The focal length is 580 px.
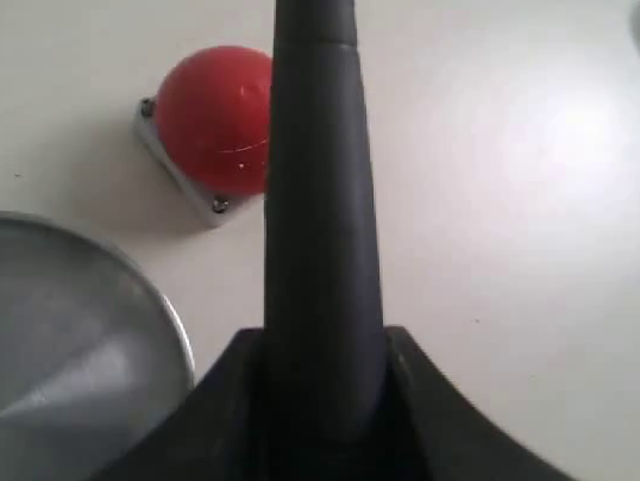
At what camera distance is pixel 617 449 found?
40.2 centimetres

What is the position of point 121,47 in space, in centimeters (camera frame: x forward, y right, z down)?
(37.6, -12.9, -12.6)

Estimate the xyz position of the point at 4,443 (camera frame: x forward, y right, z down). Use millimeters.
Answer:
(292, -153, 98)

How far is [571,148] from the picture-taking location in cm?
47.9

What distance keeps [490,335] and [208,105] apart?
0.239 metres

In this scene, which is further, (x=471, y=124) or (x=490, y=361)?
(x=471, y=124)

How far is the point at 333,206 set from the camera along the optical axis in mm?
100

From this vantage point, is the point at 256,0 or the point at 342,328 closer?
the point at 342,328

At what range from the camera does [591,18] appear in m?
0.541

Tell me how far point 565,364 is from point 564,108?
0.705 ft

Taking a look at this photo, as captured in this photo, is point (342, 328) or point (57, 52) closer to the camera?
point (342, 328)

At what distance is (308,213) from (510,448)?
0.047 meters

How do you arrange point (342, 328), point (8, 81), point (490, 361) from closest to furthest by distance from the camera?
point (342, 328), point (8, 81), point (490, 361)

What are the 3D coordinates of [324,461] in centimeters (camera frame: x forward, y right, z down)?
(9.1, 0.1, 3.3)

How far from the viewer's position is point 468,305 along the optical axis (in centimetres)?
40.0

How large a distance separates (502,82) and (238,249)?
0.268m

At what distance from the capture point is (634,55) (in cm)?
54.3

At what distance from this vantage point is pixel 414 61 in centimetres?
45.5

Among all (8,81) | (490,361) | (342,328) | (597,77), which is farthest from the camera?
(597,77)

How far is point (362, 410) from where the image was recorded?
3.65 inches

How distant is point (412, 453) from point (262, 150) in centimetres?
24.4

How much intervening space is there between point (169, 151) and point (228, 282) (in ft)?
0.283

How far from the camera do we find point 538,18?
51.7 cm
